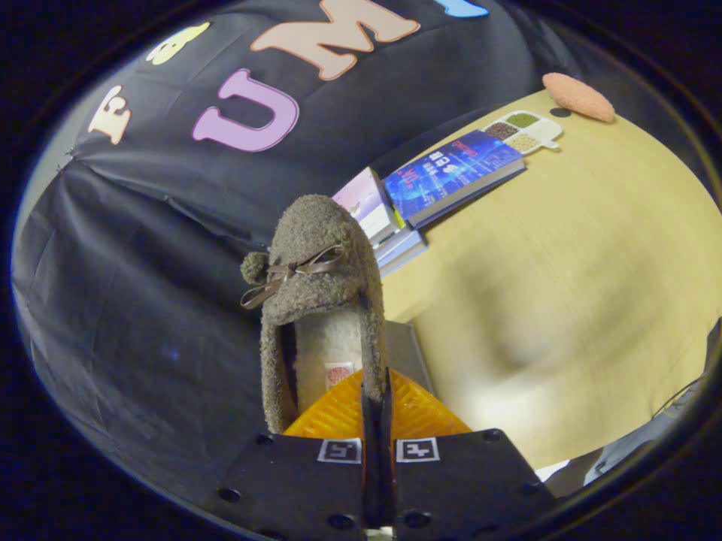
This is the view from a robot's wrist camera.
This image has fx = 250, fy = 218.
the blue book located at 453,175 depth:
40.1 cm.
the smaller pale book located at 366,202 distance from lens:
48.8 cm.
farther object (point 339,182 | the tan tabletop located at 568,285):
Point 339,182.
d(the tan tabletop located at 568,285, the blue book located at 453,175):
29.5 cm.
